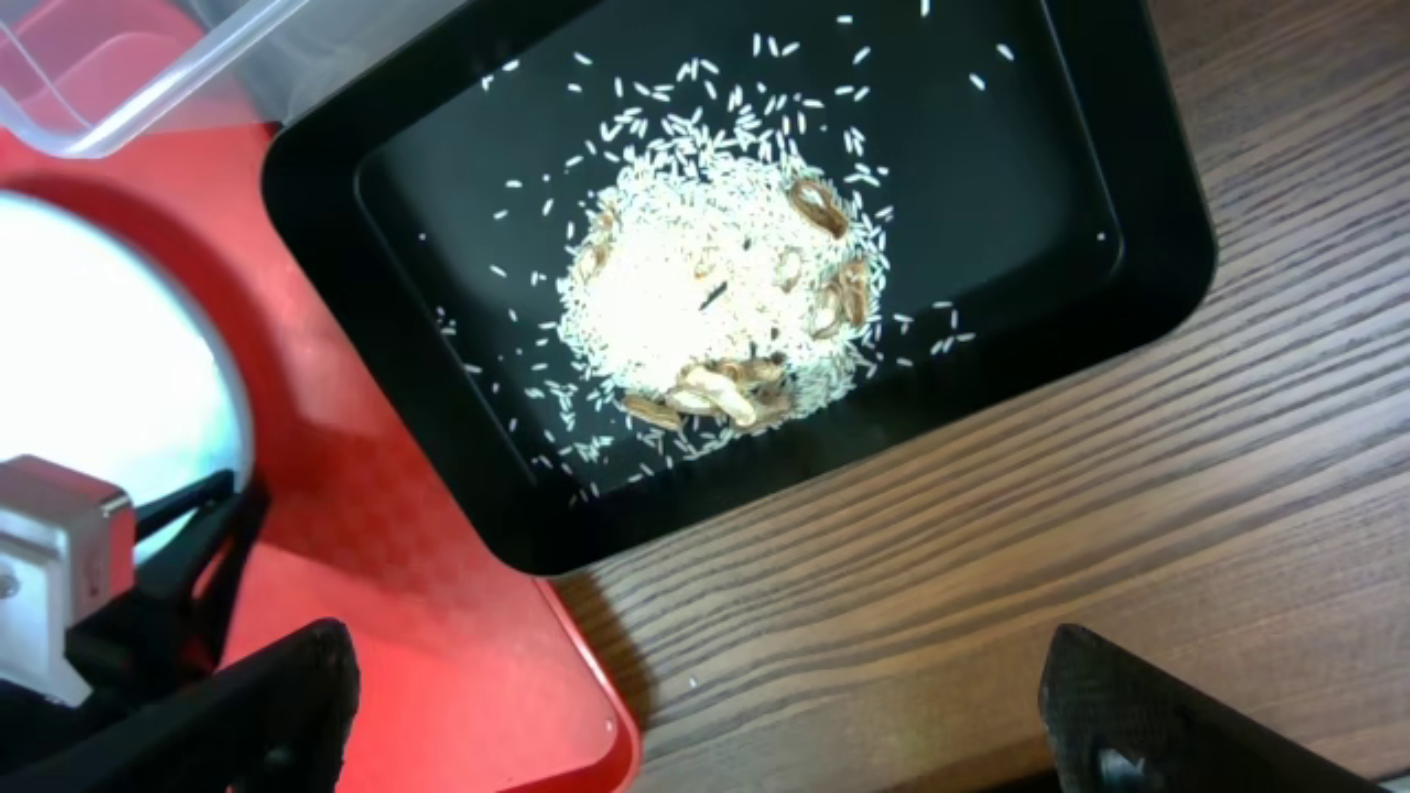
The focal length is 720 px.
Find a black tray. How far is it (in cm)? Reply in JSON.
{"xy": [1049, 232], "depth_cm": 25.1}
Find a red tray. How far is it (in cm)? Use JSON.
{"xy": [492, 714], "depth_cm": 36.3}
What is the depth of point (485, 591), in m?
0.337
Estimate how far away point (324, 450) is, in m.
0.321
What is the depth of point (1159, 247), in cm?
23.1
